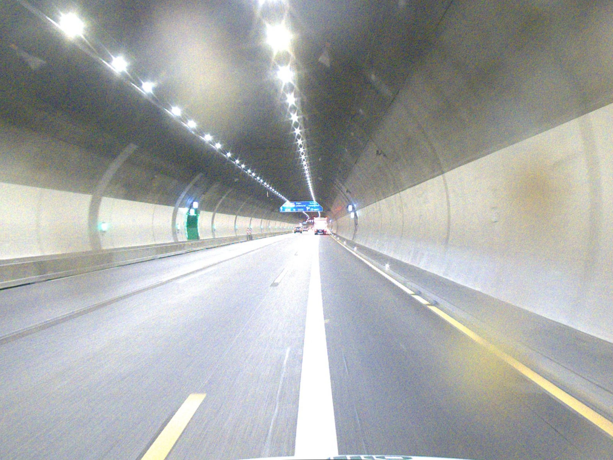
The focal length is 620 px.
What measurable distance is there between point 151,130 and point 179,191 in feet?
60.8

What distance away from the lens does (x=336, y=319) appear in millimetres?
10428

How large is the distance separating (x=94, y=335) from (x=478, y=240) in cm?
992

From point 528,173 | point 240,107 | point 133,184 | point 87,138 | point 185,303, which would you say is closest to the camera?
point 528,173

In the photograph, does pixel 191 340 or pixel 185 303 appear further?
pixel 185 303

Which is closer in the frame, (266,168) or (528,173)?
(528,173)

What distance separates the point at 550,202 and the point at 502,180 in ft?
8.78

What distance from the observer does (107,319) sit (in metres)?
10.0

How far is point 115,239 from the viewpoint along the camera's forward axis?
39.4m

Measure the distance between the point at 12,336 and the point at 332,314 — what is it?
16.6 feet

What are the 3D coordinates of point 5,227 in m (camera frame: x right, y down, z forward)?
(-12.33, -0.10, 25.83)

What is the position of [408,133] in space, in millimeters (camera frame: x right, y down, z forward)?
(3477, -3113, 20903)

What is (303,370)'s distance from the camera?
6.68 meters

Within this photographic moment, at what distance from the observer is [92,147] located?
30.9 m

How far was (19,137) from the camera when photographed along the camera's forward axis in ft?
80.3

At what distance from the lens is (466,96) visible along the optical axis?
44.4 feet

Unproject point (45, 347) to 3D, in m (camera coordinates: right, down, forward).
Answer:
(-3.22, 1.38, 7.77)

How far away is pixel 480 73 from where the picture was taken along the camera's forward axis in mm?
12078

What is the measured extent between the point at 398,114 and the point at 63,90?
13.0 m

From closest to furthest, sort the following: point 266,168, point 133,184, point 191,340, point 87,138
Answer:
point 191,340 < point 87,138 < point 133,184 < point 266,168

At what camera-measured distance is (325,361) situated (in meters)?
7.11

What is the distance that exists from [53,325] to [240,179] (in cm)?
6393

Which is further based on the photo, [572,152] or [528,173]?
[528,173]
